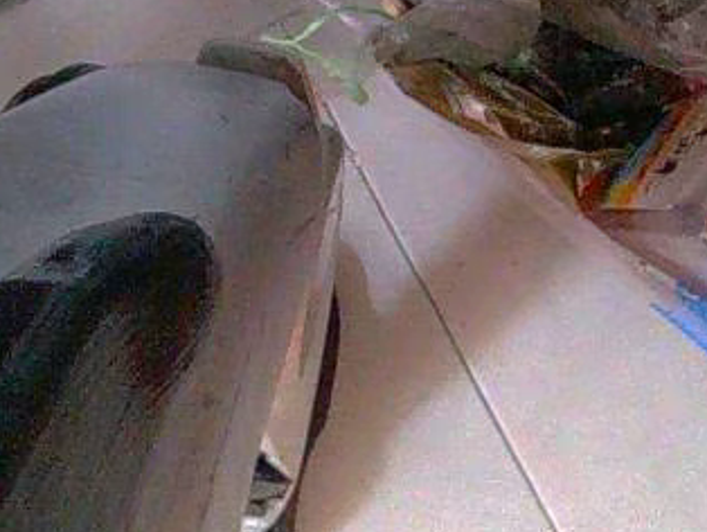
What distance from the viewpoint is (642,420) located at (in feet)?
1.701

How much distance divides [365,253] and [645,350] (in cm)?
16.9

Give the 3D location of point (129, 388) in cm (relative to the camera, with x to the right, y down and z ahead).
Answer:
(-2.0, 1.1, 8.8)

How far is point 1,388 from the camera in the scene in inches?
2.78

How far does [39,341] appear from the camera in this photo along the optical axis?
7.5 cm

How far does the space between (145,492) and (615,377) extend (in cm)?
45.7

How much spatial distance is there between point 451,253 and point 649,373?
13.2 centimetres

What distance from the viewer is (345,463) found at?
1.770 ft

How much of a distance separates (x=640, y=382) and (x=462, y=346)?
0.338ft

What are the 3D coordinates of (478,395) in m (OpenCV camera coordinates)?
(0.072, 0.073, 0.528)

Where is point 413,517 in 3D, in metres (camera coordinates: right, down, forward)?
(0.035, 0.140, 0.535)

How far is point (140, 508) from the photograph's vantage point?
9.7 cm

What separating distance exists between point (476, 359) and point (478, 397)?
22mm

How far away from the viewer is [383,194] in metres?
0.528

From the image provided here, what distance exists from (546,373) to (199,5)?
0.948 ft

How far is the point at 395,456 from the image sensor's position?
0.535 metres

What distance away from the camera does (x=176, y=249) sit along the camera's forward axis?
0.097m

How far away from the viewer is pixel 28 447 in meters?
0.069
